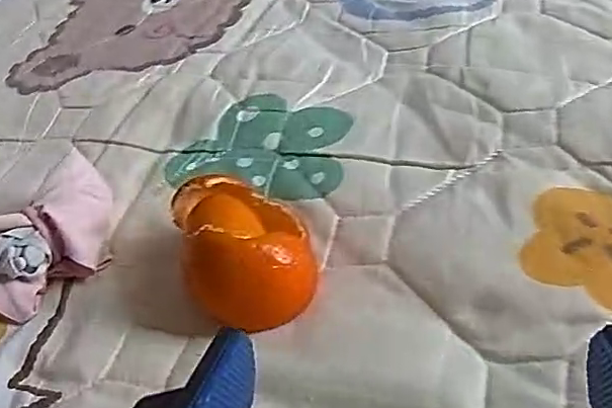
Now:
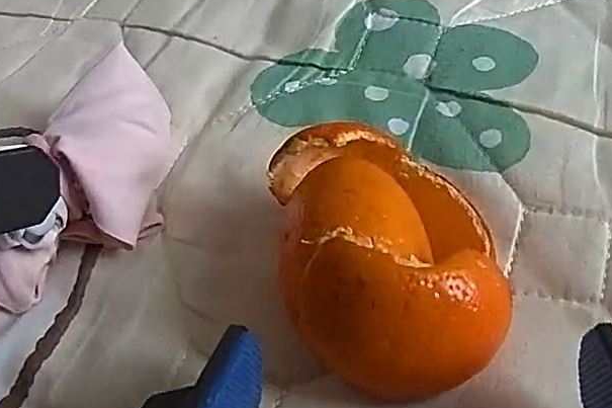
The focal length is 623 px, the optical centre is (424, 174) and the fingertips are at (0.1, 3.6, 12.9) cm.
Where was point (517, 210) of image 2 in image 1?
[333, 218]
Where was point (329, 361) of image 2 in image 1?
[213, 313]
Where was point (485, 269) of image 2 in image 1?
[298, 244]
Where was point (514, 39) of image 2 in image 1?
[338, 112]
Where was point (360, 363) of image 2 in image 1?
[229, 307]
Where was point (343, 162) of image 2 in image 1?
[215, 197]
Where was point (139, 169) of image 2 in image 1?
[94, 223]
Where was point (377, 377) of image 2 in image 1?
[239, 315]
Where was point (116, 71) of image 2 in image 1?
[72, 164]
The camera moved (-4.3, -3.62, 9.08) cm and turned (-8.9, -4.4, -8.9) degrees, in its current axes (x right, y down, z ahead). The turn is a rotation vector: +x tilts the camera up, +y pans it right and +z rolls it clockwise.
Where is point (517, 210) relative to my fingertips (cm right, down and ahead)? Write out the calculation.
In image 1: (333, 218)
Lens distortion: small
Corrected for the turn = (333, 218) rotated by (8.9, 4.4, 8.9) degrees = (383, 111)
Disparity in x = 383 - 517 = -134 px
Pixels from centre = 383 - 424 = -41 px
Depth = (focal length × move right - pixels from centre × move ahead) / disparity = (623 × (-4.3) - (-41) × 9.08) / (-134) = (-2678.9 - (-372.28)) / (-134) = -2306.62 / (-134) = 17.2 cm
Right of the camera = (x - centre x) × depth / focal length = (517 - 424) × 17.2 / 623 = 2.6 cm
Down from the camera = (y - centre y) × depth / focal length = (210 - 174) × 17.2 / 623 = 1.0 cm
From the fingertips = (right, down, depth) - fingertips = (2.6, 1.0, 17.2) - (0.1, 3.6, 12.9) = (2.5, -2.6, 4.3) cm
Between the fingers? no
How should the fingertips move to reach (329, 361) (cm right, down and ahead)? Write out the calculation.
In image 1: (213, 313)
Lens distortion: large, but it has little effect on this depth
Corrected for the turn = (213, 313) rotated by (8.9, 4.4, 8.9) degrees = (258, 183)
Disparity in y = 183 - 361 = -178 px
Pixels from centre = 183 - 174 = 9 px
Depth = (focal length × move down - pixels from centre × move ahead) / disparity = (623 × (-3.62) - 9 × 9.08) / (-178) = (-2255.26 - 81.72) / (-178) = -2336.98 / (-178) = 13.1 cm
Right of the camera ≈ -2.1 cm
Down from the camera ≈ 4.1 cm
From the fingertips = (right, down, depth) - fingertips = (-2.1, 4.1, 13.1) - (0.1, 3.6, 12.9) = (-2.2, 0.5, 0.2) cm
Between the fingers? maybe
